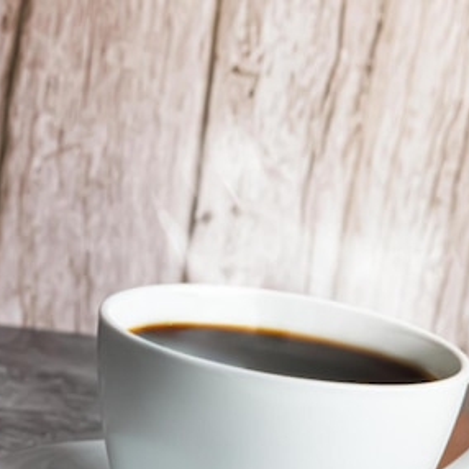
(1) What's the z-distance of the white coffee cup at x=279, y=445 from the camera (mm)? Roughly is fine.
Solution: 536
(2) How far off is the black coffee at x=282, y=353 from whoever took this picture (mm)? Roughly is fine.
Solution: 604
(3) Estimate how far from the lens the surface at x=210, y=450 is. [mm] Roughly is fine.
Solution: 543
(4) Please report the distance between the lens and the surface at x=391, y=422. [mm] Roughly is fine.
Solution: 539
